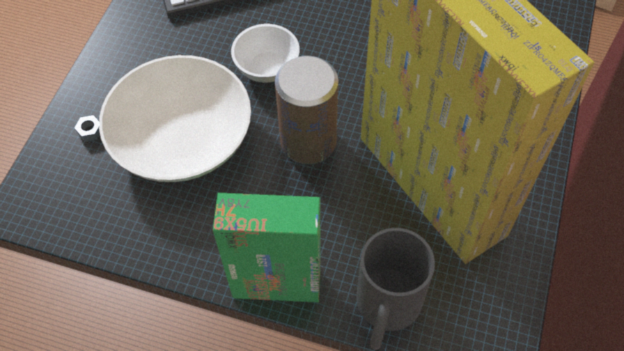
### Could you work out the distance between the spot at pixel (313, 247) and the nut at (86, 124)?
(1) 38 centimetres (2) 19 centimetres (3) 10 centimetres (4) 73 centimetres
1

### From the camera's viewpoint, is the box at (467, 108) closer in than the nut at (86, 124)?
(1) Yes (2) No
1

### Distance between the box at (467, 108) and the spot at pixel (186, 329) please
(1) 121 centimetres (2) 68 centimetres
1

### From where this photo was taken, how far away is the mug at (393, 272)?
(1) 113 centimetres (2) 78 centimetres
2

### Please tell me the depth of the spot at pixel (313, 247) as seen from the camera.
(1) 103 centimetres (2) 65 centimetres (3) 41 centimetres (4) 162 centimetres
2

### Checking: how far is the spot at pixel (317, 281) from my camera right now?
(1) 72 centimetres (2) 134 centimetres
1

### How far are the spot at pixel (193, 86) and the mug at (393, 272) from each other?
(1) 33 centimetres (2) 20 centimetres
1

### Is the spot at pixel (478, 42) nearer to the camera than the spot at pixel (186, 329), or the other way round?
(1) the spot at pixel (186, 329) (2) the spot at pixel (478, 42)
2

